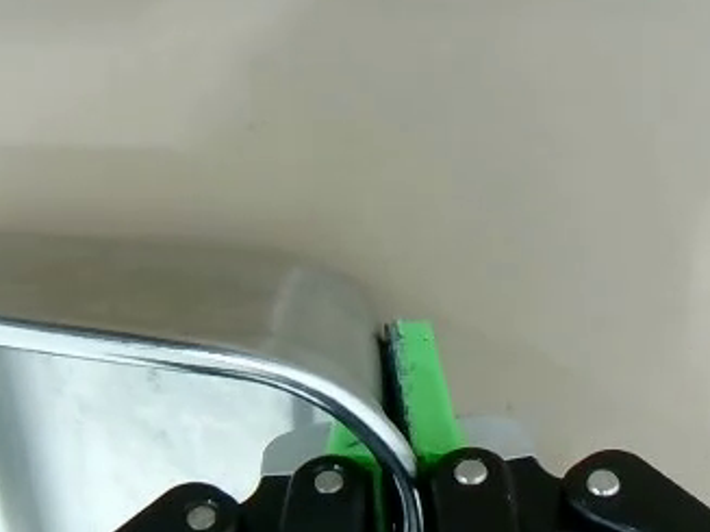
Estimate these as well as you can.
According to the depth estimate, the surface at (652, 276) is 0.159 m from the camera.
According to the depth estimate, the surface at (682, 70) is 0.142 m from the camera.
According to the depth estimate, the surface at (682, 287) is 0.160 m from the camera.
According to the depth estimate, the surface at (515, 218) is 0.156 m from the camera.
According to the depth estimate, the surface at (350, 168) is 0.154 m from the camera.
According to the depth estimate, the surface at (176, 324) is 0.126 m from the camera.
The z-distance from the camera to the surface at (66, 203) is 0.161 m.
